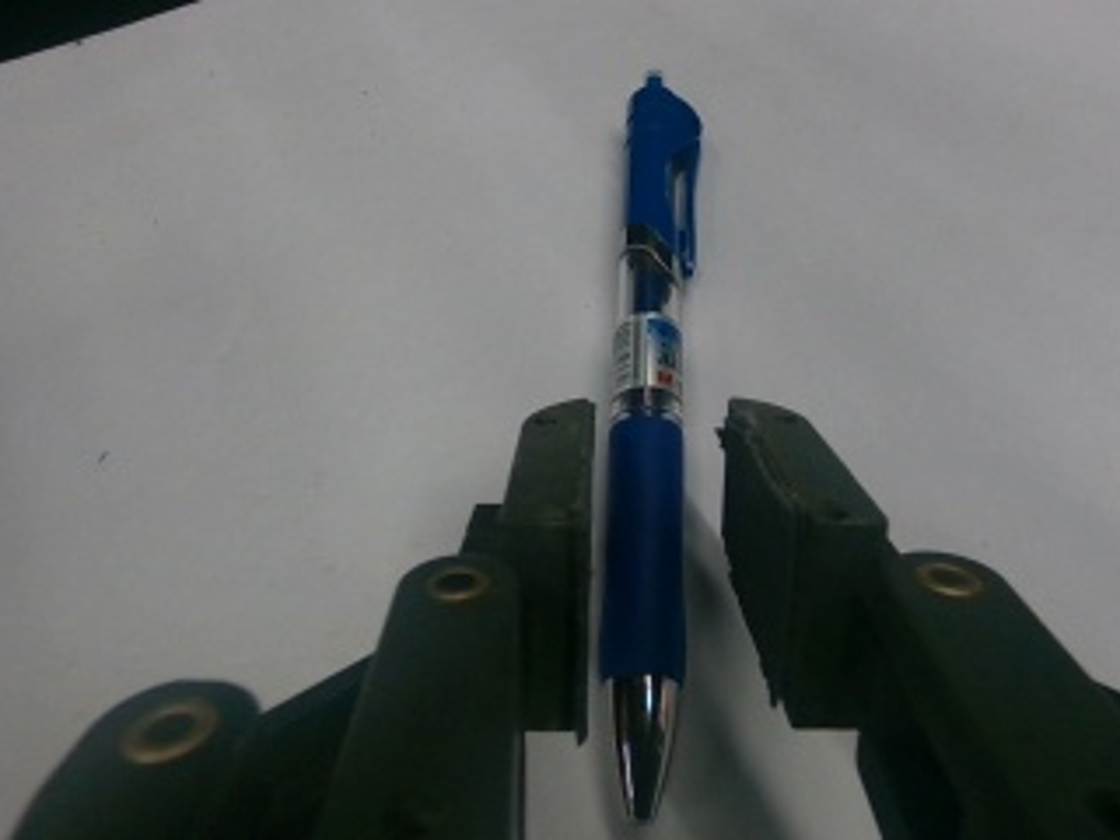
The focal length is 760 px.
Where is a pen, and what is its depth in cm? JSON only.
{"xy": [642, 656], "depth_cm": 8.4}
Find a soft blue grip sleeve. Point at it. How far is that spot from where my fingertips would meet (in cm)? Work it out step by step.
Where the fingertips would meet: at (653, 463), depth ≈ 11.2 cm
Soft blue grip sleeve: at (642, 498), depth ≈ 9.4 cm
Ahead = object depth − fingertip depth = 9.4 − 11.2 = -1.8 cm
Right of the fingertips ≈ -0.3 cm
Down from the fingertips ≈ 0.3 cm
Distance = √(ahead² + right² + down²) = √((-1.8)² + (-0.3)² + 0.3²) = 1.8 cm
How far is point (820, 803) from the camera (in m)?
0.093
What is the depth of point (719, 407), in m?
0.112
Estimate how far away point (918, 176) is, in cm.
15.2
